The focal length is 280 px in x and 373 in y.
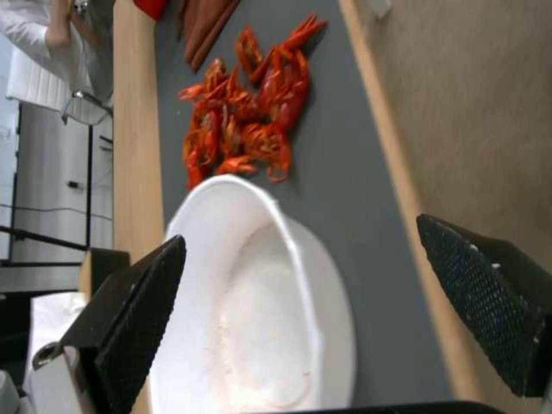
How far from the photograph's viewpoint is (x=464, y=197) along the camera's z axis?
2.785 ft

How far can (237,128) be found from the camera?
394 mm

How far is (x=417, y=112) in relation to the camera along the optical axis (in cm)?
96.6

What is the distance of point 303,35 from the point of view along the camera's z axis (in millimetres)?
322

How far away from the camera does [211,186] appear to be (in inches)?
11.54

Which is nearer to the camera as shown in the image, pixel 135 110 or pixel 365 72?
pixel 365 72

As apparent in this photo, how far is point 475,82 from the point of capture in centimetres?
86.7

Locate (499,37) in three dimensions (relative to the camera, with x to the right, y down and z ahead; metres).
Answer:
(0.679, -0.386, 0.840)

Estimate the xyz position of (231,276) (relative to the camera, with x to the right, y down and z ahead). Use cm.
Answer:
(-5.8, 6.9, 38.0)

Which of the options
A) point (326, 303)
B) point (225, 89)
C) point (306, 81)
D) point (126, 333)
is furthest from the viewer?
point (225, 89)

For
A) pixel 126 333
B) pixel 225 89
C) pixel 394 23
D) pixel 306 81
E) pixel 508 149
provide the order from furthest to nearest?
pixel 394 23 > pixel 508 149 > pixel 225 89 > pixel 306 81 > pixel 126 333

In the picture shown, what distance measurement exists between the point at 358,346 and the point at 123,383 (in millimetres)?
231

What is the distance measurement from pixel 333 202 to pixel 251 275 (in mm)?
131

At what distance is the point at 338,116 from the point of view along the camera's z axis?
0.30 m

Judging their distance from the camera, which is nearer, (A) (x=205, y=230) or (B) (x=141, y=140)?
(A) (x=205, y=230)

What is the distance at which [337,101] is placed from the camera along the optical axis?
0.994 feet

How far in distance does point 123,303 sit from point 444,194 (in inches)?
39.28

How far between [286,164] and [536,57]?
89.5 cm

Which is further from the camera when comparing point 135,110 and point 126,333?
point 135,110

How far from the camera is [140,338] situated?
0.08 metres

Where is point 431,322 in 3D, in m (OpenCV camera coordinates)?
(0.127, 0.069, 0.226)

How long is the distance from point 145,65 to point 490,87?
97.1cm

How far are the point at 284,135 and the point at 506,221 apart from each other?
77.8cm
